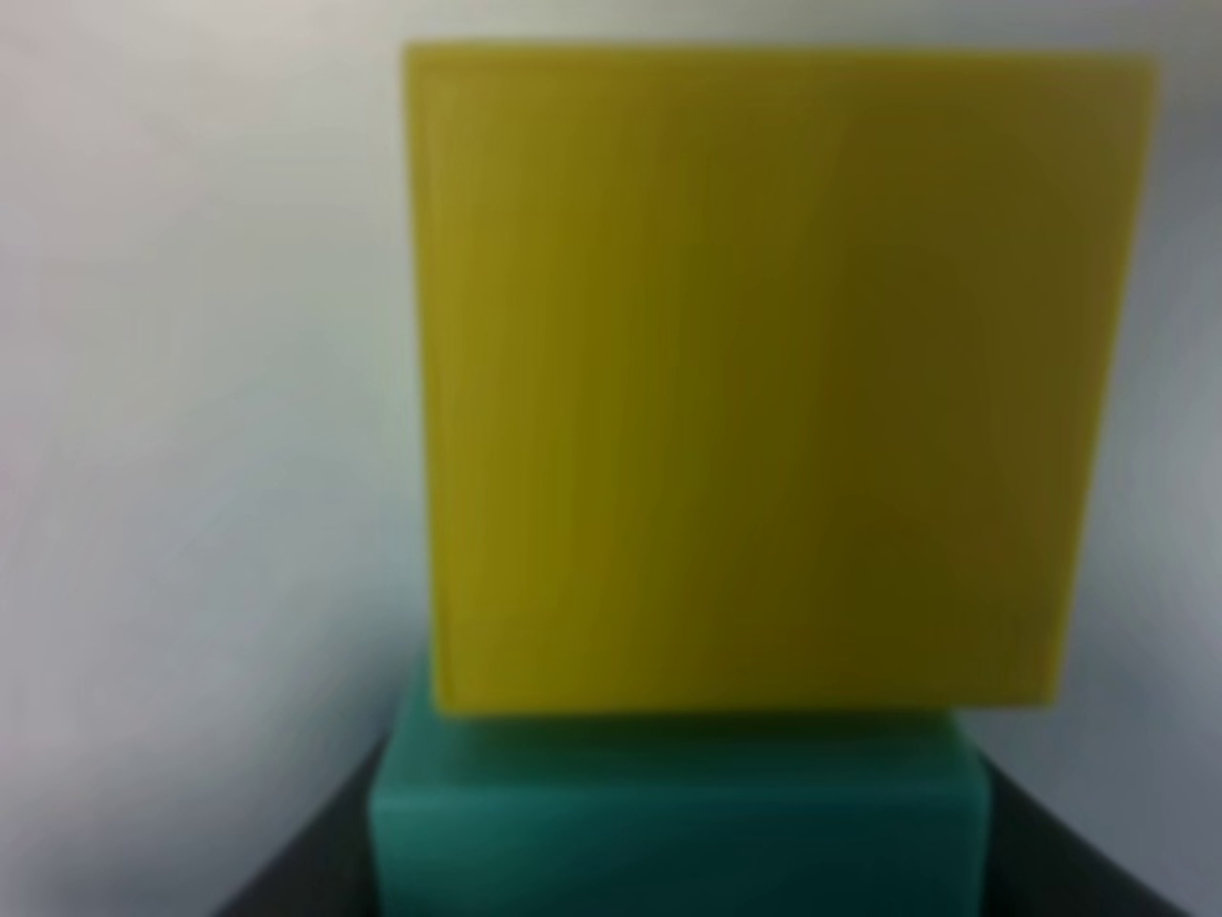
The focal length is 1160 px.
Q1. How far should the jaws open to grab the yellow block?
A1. About 4.2 cm

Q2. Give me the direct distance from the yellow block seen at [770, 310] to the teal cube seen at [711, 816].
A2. About 3.6 cm

